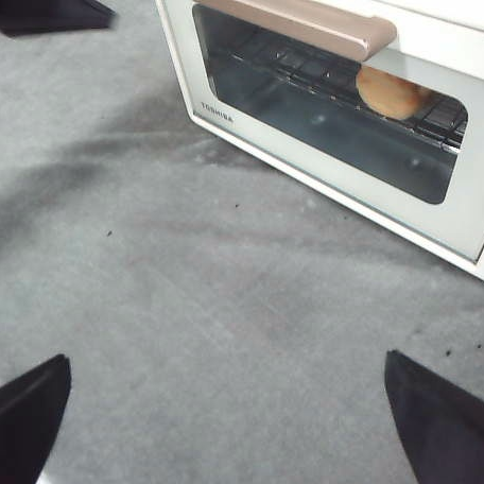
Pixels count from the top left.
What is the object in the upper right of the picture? It is a toaster oven.
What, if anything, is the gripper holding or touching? Nothing
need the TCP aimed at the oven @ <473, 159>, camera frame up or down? up
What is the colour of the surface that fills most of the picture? Grey
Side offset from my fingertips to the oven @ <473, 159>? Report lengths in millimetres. 141 millimeters to the right
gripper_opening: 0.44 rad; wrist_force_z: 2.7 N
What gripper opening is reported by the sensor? The reported gripper opening is 0.44 rad.
